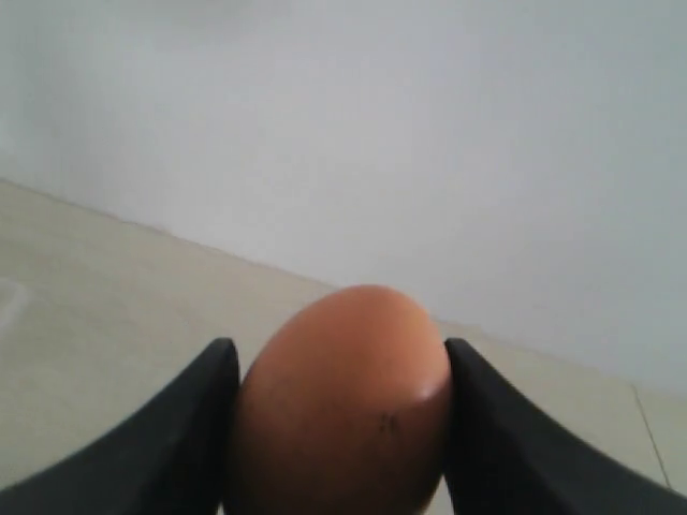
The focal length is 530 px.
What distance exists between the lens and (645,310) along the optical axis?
551 millimetres

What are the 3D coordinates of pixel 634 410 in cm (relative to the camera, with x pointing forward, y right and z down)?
(62.7, 34.4, 20.5)

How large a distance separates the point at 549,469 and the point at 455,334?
564 millimetres

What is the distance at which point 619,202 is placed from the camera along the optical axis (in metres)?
0.488

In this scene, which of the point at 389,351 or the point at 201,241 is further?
the point at 201,241

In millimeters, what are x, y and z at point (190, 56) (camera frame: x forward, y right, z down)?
(481, -137, -162)

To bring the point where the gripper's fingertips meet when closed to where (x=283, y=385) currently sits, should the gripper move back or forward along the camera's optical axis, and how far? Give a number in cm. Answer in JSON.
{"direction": "back", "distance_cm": 3.2}

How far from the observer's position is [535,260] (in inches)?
21.24

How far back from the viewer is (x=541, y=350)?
607mm

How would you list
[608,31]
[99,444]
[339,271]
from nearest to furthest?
[99,444] < [608,31] < [339,271]

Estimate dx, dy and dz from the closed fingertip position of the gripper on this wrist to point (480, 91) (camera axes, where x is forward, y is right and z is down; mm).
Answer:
(333, 118, -155)

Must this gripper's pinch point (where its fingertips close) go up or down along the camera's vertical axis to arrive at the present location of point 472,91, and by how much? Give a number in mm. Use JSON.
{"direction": "up", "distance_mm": 155}

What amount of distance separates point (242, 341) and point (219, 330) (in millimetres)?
26

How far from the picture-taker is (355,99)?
475 millimetres

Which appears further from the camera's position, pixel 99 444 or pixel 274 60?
pixel 274 60

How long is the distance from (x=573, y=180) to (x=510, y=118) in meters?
0.086

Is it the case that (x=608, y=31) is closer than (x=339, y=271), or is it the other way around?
(x=608, y=31)

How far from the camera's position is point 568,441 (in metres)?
0.078

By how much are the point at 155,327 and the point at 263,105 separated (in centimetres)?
23.8

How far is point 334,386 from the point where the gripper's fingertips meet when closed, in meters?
0.035

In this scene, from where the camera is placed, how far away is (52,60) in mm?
510

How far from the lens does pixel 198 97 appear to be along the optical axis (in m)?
0.501

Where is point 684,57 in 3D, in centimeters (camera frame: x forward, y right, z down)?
(41.4, 26.5, -13.8)

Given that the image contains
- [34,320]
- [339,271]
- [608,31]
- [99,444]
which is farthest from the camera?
[339,271]

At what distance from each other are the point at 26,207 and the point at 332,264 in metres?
0.348

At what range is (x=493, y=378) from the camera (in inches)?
3.84

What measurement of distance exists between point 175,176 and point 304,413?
1.668ft
